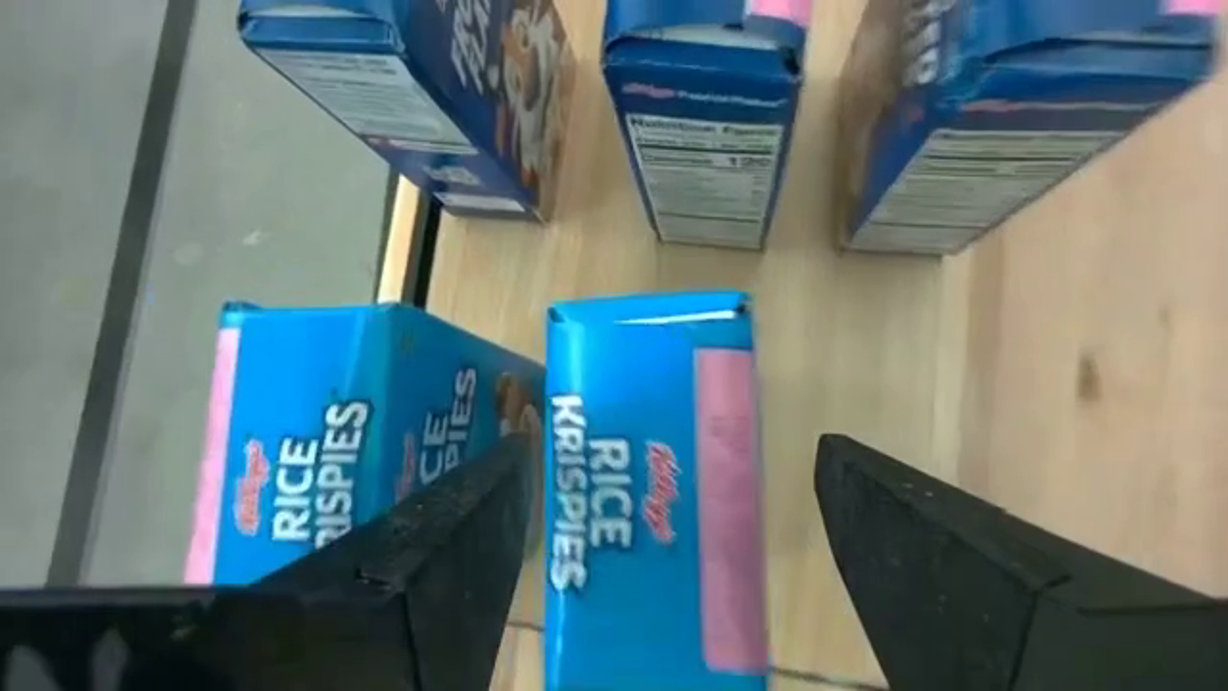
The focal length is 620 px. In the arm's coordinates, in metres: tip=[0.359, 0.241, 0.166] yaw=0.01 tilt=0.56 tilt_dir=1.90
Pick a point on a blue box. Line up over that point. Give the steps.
Blue box: pixel (643, 478)
Where the gripper would land: (676, 459)
Error right in the image ~ -0.006 m
Error up in the image ~ -0.003 m
Image right, in the arm's axes = (cos(yaw), sin(yaw)) = (cos(0.01), sin(0.01)) = (1.000, 0.010)
Image up, in the arm's axes = (-sin(yaw), cos(yaw)) = (-0.010, 1.000)
Move = error right * image right + error up * image up = -0.006 * (1.000, 0.010) + (-0.003) * (-0.010, 1.000) = (-0.006, -0.003) m
New position = tip + move = (0.359, 0.241) + (-0.006, -0.003) = (0.353, 0.238) m
Distance to move = sqrt((-0.006)**2 + (-0.003)**2) = 0.007 m
Lined up before moving (within 0.02 m)? 0.007 < 0.02, so yes
